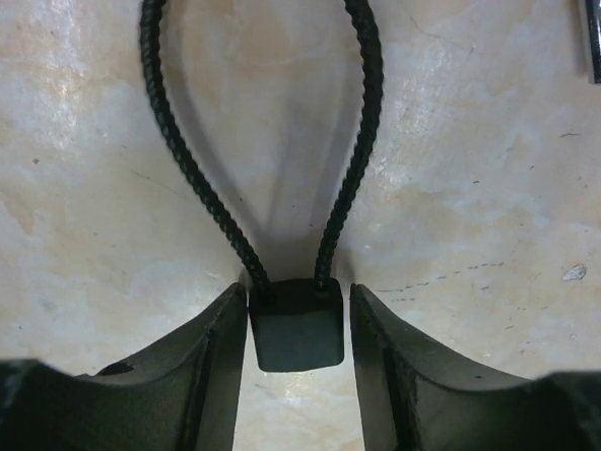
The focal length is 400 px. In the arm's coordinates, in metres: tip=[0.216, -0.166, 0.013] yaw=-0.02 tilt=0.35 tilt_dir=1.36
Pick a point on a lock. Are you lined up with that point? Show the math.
Lock: pixel (296, 324)
Going straight down, the gripper lands at: (299, 295)
Offset right in the picture: about -0.002 m
Offset up in the picture: about -0.002 m
Picture right, in the arm's axes = (cos(yaw), sin(yaw)) = (cos(-0.02), sin(-0.02)) = (1.000, -0.020)
Picture up, in the arm's axes = (-sin(yaw), cos(yaw)) = (0.020, 1.000)
Move = offset right * picture right + offset up * picture up = -0.002 * (1.000, -0.020) + (-0.002) * (0.020, 1.000) = (-0.002, -0.002) m
Goal = tip + move = (0.216, -0.166) + (-0.002, -0.002) = (0.214, -0.168) m
Length of the move = sqrt((-0.002)^2 + (-0.002)^2) = 0.003 m
Lined up (within 0.02 m)? 0.003 < 0.02, so yes
